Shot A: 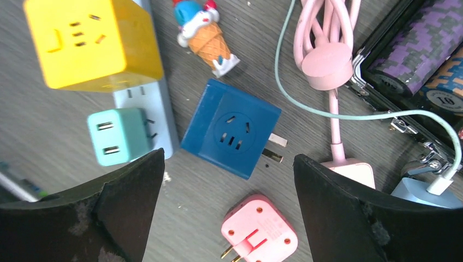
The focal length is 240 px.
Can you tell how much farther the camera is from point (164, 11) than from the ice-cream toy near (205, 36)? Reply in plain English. Point (164, 11) is farther by 0.034 m.
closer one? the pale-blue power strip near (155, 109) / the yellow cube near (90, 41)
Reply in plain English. The yellow cube is closer.
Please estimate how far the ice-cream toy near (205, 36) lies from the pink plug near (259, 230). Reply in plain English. I get 0.181 m.
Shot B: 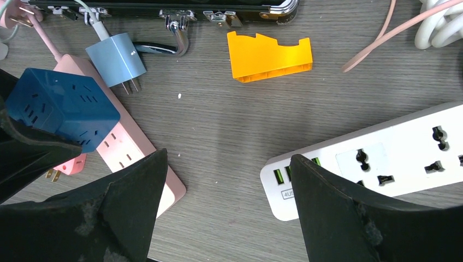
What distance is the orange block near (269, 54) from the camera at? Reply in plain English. Depth: 0.186 m.
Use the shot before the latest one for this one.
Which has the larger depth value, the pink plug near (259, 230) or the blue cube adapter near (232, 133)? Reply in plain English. Probably the pink plug.
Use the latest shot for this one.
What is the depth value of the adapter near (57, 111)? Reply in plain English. Roughly 0.183 m from the viewpoint.
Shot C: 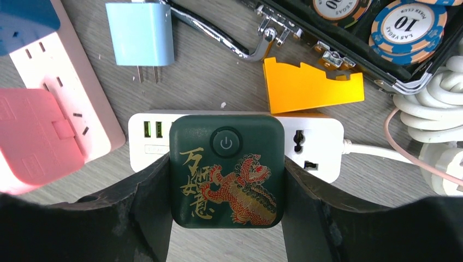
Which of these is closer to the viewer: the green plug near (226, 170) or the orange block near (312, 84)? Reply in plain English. The nearer one is the green plug.
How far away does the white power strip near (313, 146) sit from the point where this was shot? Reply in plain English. It's about 0.170 m away.
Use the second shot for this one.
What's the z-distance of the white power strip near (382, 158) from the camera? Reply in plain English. It's roughly 0.168 m from the lens.
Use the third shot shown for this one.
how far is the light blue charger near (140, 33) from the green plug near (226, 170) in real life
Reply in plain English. Roughly 0.119 m in a straight line.
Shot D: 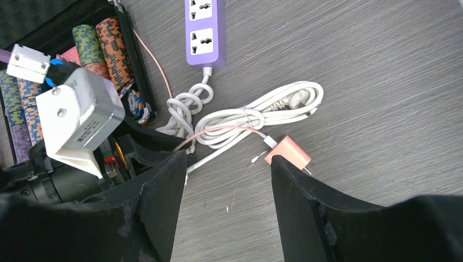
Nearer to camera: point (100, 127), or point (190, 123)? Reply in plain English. Point (100, 127) is closer.
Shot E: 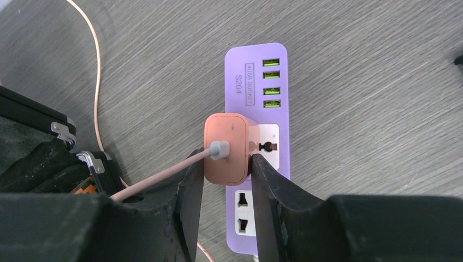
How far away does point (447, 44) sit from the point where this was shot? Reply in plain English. I'd estimate 0.174 m.
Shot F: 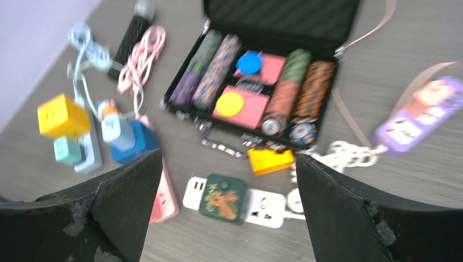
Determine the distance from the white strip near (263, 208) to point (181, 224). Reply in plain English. About 0.144 m apart.
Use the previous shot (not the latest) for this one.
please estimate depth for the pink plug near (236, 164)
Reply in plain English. About 0.134 m.
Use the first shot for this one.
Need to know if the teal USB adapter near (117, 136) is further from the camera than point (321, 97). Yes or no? No.
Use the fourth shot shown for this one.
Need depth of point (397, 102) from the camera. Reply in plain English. Roughly 0.283 m.
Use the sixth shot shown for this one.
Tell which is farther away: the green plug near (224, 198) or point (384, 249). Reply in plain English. That would be the green plug near (224, 198).
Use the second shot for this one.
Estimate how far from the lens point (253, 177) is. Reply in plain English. I'd estimate 0.229 m.
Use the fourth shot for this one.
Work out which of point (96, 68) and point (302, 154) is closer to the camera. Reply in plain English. Closer: point (302, 154)
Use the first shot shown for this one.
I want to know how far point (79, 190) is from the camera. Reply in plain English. Close to 0.084 m.
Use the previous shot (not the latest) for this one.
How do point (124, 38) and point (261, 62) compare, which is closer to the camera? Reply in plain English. Point (261, 62) is closer to the camera.
